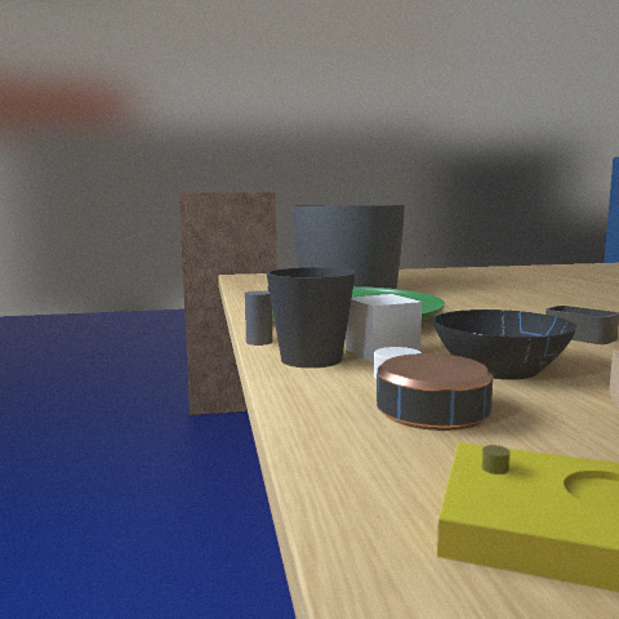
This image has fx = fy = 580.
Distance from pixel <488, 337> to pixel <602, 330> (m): 0.228 metres
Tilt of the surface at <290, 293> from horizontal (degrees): 81 degrees
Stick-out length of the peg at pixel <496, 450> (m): 0.010 metres
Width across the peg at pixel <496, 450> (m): 0.014 metres
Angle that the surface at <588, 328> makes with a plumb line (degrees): 0 degrees
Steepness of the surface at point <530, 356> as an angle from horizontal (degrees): 58 degrees
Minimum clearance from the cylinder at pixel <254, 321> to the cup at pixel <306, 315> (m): 0.042 metres
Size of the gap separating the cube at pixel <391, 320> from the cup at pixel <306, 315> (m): 0.011 metres
